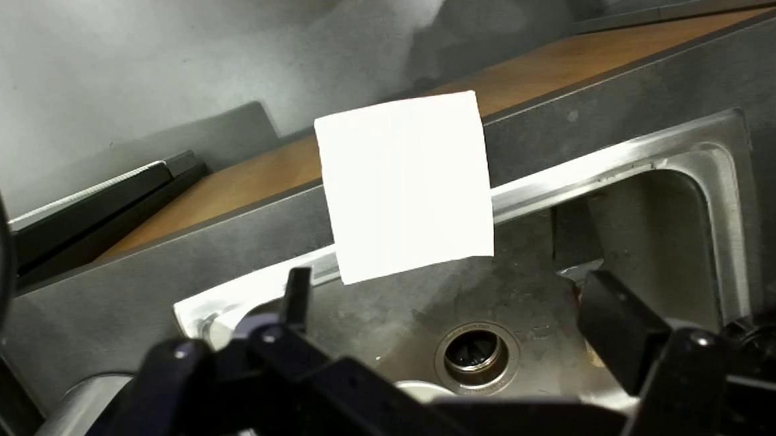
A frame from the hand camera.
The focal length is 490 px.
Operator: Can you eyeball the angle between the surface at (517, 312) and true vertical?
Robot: 87°
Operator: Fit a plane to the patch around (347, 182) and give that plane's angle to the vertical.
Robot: 77°
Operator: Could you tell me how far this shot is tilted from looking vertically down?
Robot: 17°
